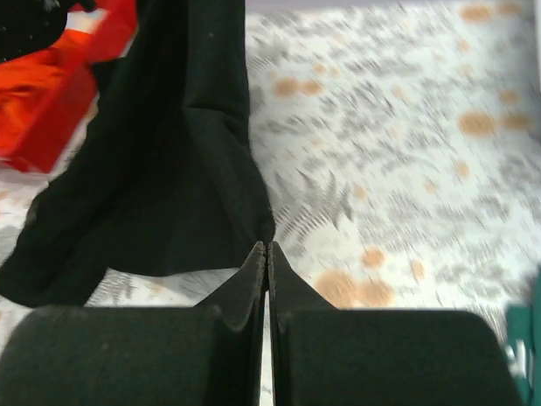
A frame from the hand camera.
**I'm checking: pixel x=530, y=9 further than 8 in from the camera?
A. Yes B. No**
A

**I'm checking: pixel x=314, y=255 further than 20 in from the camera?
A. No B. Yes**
A

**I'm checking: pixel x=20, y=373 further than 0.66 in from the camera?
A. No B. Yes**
B

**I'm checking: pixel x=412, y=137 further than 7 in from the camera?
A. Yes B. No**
A

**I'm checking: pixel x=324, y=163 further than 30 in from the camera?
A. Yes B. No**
B

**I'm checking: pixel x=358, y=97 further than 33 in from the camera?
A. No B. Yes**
A

